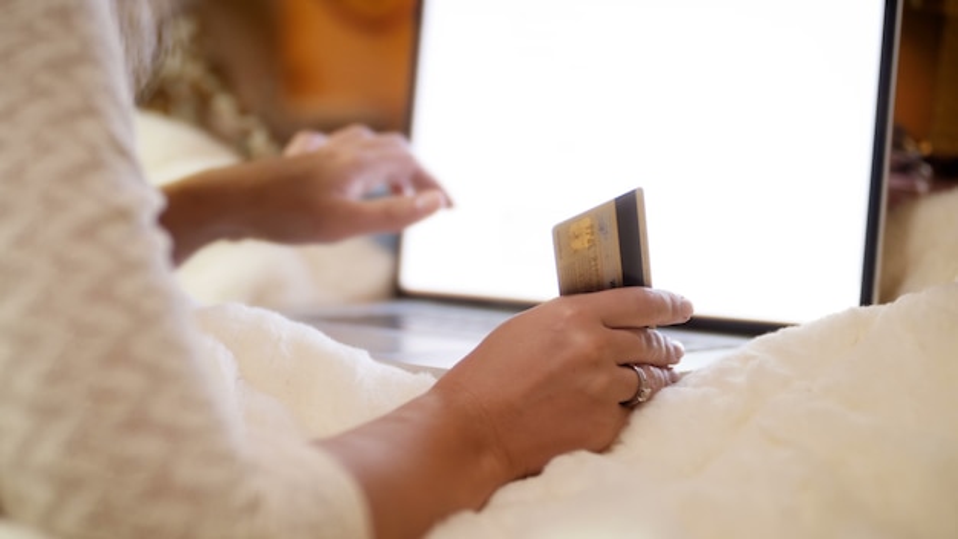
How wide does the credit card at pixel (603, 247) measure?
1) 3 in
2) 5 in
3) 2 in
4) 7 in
3
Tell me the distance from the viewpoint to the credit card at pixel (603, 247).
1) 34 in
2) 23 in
2
